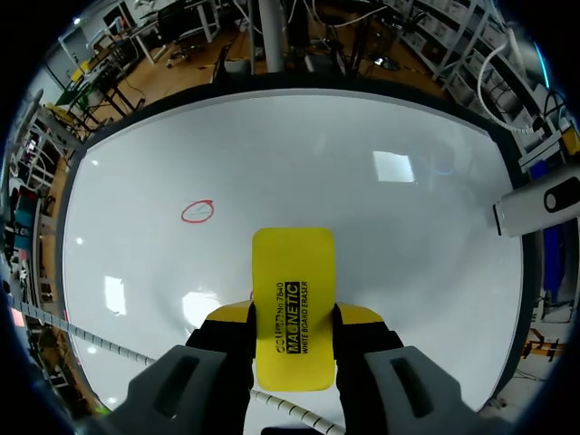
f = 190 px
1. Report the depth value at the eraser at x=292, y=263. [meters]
It's roughly 0.10 m from the lens.
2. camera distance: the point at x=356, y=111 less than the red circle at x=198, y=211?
No
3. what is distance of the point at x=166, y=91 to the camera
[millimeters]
Looks like 1266 mm.
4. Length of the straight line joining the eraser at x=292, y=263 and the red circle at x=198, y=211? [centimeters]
12 cm
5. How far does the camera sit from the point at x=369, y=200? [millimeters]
Depth: 166 mm.
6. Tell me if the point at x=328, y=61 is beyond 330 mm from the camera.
Yes
